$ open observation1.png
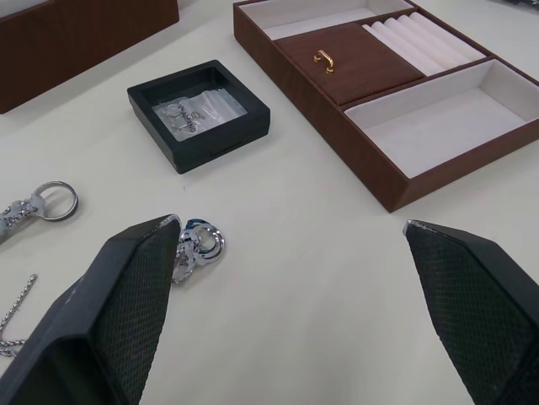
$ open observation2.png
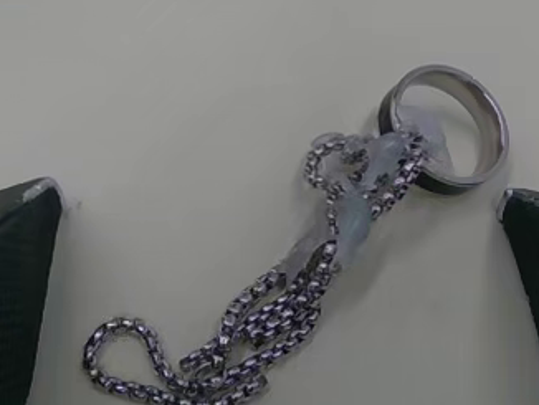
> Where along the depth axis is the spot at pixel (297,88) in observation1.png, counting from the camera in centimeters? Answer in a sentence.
Its depth is about 22.9 centimeters.
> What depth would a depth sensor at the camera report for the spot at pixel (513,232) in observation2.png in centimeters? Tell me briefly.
About 10.1 centimeters from the camera.
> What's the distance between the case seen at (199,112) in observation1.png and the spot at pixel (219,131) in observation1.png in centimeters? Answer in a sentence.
It comes to 4.0 centimeters.
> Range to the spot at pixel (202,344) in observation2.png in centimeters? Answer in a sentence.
The camera is 9.2 centimeters from the spot at pixel (202,344) in observation2.png.
